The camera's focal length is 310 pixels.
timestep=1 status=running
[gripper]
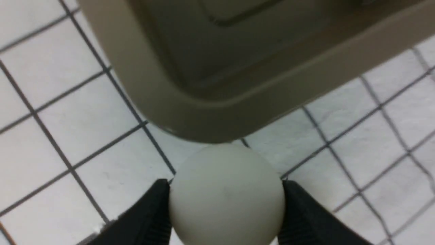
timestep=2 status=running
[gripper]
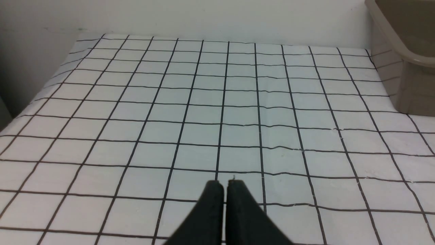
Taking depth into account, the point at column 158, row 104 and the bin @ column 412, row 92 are 31.1 cm apart.
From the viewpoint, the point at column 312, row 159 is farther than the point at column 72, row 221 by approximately 6.1 cm.
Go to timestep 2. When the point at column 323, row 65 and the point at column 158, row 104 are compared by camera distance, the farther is the point at column 323, row 65.
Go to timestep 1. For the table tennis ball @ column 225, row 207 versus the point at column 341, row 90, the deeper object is the point at column 341, row 90.
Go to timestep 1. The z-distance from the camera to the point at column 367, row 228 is 19.3 cm.
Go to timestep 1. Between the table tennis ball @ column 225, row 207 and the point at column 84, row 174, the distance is 10.7 cm.
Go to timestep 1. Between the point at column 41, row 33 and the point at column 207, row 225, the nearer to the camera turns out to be the point at column 207, row 225.
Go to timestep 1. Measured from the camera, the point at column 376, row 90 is 19.9 cm away.
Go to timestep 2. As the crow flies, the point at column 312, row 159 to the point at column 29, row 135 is 31.5 cm.
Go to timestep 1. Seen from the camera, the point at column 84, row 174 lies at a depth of 16.7 cm.
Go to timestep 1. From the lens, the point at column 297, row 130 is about 18.8 cm away.
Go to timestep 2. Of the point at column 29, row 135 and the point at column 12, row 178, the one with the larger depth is the point at column 29, row 135.
